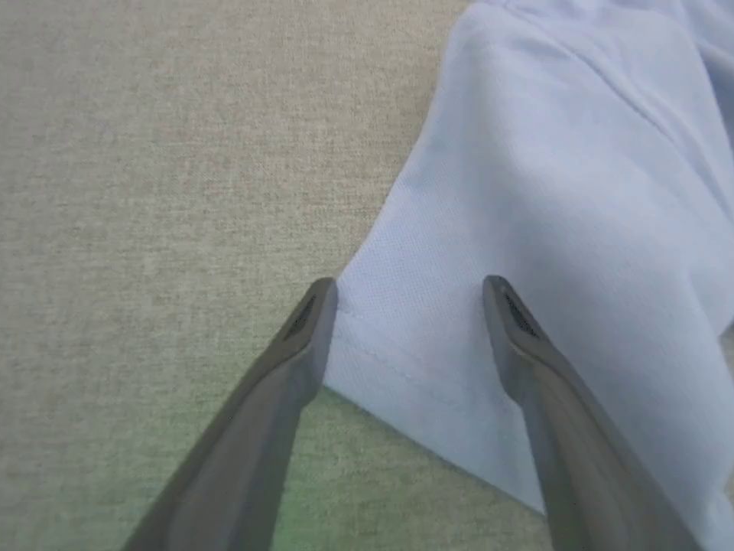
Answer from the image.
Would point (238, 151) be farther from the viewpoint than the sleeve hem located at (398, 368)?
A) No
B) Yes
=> B
